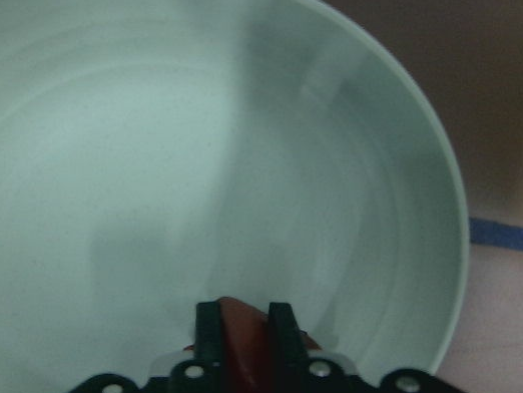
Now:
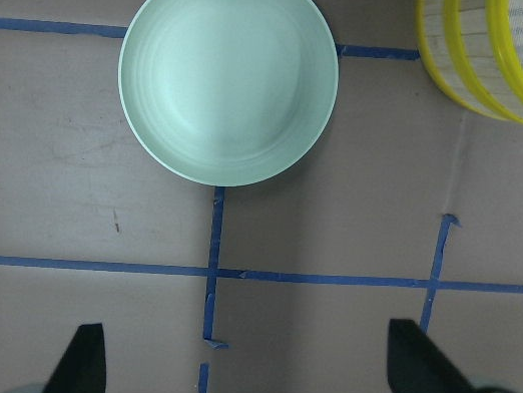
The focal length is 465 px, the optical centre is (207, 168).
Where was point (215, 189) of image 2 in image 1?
out of view
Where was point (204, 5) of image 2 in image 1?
[141, 70]
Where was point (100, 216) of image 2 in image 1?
out of view
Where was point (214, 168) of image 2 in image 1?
out of view
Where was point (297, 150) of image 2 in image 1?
out of view
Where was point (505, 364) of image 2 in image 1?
out of view
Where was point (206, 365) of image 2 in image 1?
out of view
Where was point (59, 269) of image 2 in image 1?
out of view
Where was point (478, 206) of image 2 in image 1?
out of view
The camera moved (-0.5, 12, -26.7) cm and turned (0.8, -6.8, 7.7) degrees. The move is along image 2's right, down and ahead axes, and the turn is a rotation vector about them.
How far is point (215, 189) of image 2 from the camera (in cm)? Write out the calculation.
In image 1: out of view, so can't triangulate
Depth ≈ 47.5 cm
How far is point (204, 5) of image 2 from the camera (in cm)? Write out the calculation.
In image 1: (141, 70)
Lens distortion: small
Corrected for the turn = (141, 70) rotated by (-0.8, 6.8, -7.7) degrees = (185, 84)
Shift in y = 84 - 5 = 79 px
Pixels from centre = 84 - 168 = -84 px
Depth = (focal length · move down - pixels from centre · move ahead) / shift = (465 · 12 - (-84) · (-26.7)) / 79 = (5580 - 2242.8) / 79 = 3337.2 / 79 = 42.2 cm
